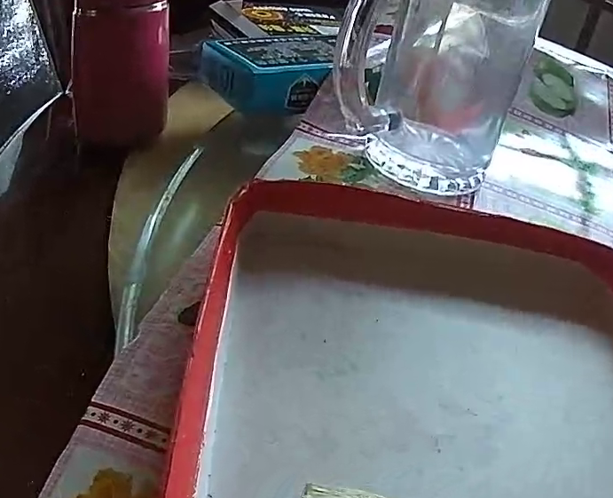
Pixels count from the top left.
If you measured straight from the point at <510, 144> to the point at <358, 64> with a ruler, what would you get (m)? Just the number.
0.183
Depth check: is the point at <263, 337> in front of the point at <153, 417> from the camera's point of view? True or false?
false
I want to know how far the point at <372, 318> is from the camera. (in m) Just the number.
0.222
